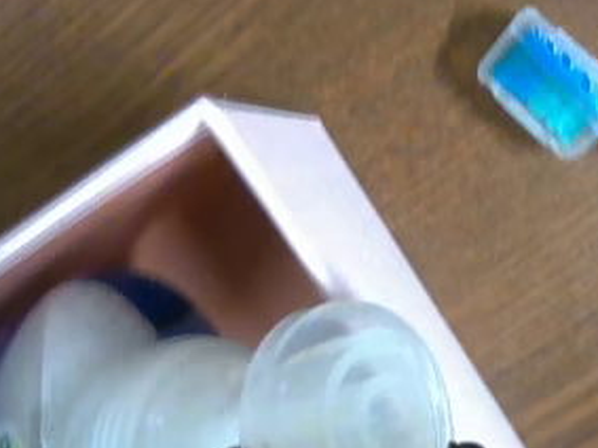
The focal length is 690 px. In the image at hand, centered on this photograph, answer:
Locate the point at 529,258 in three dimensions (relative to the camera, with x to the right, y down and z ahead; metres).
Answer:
(0.066, 0.010, 0.192)

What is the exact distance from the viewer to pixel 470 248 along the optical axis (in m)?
0.20

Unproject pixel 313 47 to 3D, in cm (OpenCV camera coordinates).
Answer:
(0.5, -5.1, 19.9)

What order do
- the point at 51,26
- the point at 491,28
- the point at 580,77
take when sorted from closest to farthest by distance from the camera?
the point at 580,77 → the point at 491,28 → the point at 51,26

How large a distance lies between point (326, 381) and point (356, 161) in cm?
10.9

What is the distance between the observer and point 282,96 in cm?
20.3

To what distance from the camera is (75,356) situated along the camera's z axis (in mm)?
143

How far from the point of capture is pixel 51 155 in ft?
0.73

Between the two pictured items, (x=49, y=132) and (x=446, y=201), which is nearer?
(x=446, y=201)

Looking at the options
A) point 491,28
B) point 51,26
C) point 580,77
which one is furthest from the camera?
point 51,26

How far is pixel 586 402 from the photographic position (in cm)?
19.3

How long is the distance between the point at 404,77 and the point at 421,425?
121 millimetres

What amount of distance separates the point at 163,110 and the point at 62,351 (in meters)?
0.09

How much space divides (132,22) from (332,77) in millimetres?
63

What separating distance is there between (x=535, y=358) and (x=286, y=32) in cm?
11.9

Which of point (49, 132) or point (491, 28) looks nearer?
point (491, 28)

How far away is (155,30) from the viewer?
0.21m

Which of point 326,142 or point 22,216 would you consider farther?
point 22,216

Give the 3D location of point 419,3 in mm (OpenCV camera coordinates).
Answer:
(34, -62, 191)

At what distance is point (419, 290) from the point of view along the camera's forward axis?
19.5 centimetres

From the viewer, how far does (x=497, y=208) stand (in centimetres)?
19.2

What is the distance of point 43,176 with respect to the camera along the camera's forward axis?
0.22m
